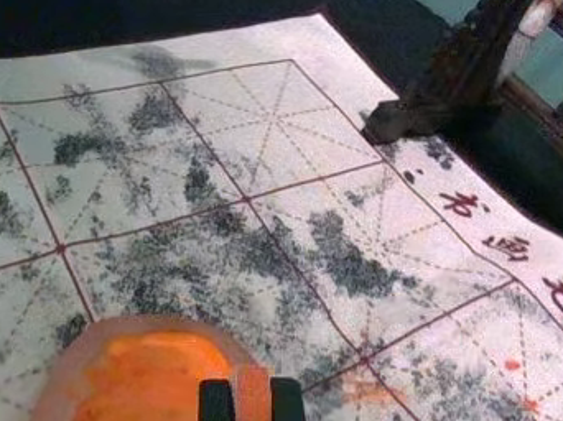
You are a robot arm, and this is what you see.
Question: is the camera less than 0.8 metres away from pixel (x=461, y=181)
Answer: Yes.

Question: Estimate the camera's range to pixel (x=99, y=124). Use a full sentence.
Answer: Relative to the camera, pixel (x=99, y=124) sits at a depth of 0.340 metres.

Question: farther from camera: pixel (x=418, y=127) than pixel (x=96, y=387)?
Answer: Yes.

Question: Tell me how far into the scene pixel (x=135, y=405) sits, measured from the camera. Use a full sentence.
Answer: The distance between the camera and pixel (x=135, y=405) comes out to 0.226 metres.

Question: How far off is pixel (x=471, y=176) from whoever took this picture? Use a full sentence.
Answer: In this image, the depth of pixel (x=471, y=176) is roughly 0.395 metres.

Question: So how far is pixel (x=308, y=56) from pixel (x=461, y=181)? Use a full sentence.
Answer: Measured point to point, pixel (x=308, y=56) and pixel (x=461, y=181) are 0.132 metres apart.

